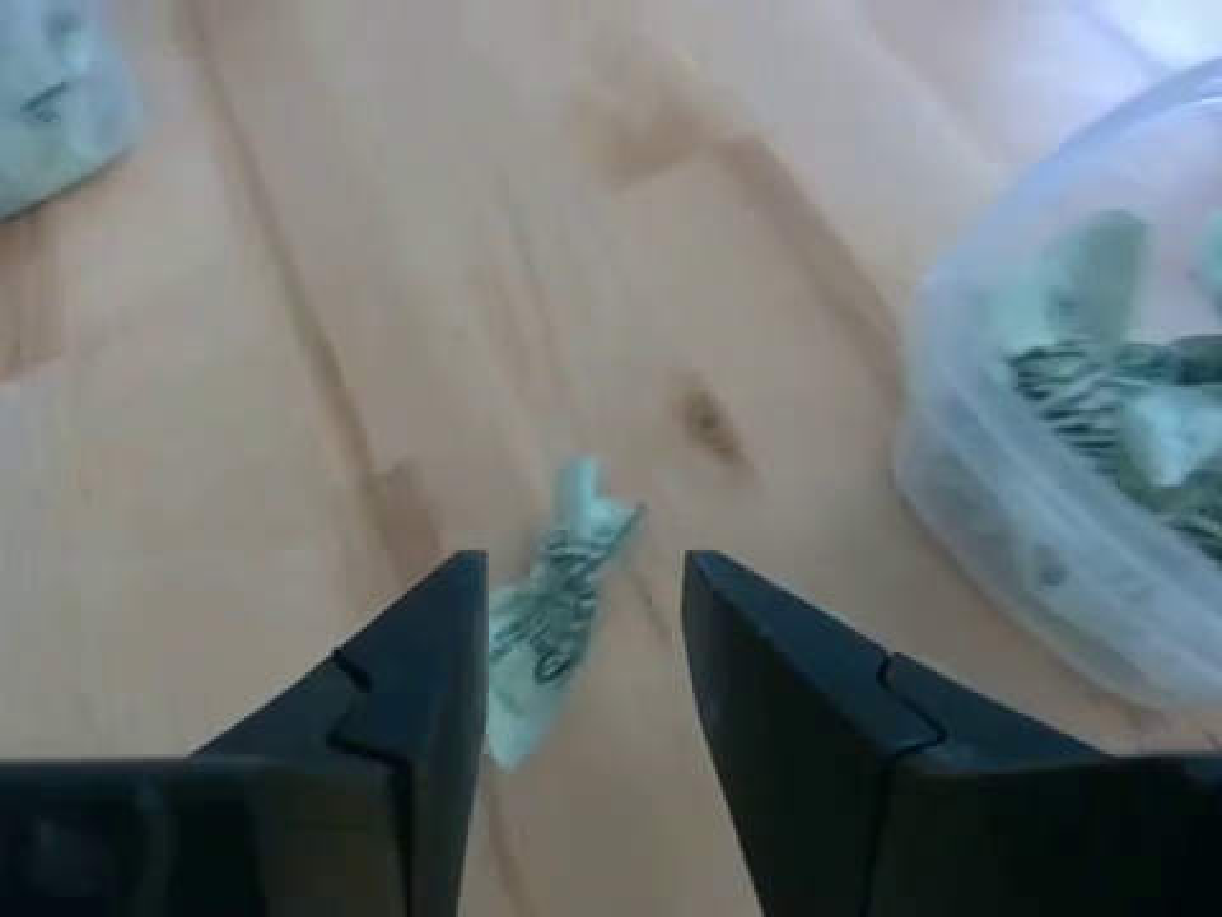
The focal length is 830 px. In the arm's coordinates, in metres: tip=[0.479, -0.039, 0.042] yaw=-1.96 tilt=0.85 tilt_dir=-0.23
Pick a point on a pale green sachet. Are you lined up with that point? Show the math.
Pale green sachet: pixel (543, 610)
Going straight down, the gripper lands at: (626, 674)
Gap right in the picture ≈ -0.014 m
Gap up in the picture ≈ 0.010 m
Picture right, in the arm's axes = (cos(yaw), sin(yaw)) = (cos(-1.96), sin(-1.96)) = (-0.379, -0.925)
Picture up, in the arm's axes = (-sin(yaw), cos(yaw)) = (0.925, -0.379)
Move = gap right × picture right + gap up × picture up = -0.014 × (-0.379, -0.925) + 0.010 × (0.925, -0.379) = (0.015, 0.009) m
Target = tip + move = (0.479, -0.039) + (0.015, 0.009) = (0.494, -0.030) m
Distance to move = √(0.015² + 0.009²) = 0.017 m
Lined up (within 0.02 m)? 0.017 < 0.02, so yes
